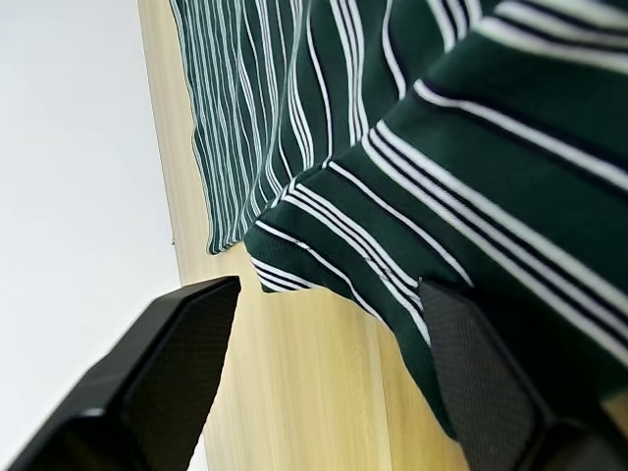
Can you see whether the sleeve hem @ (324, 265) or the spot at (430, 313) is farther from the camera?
the sleeve hem @ (324, 265)

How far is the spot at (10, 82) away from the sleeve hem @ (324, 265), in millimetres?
around 827 millimetres

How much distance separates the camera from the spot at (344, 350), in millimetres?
around 143 millimetres

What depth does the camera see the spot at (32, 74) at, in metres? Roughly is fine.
around 0.59 metres

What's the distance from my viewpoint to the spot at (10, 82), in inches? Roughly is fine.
around 22 inches

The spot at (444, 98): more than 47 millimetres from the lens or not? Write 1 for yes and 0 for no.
1

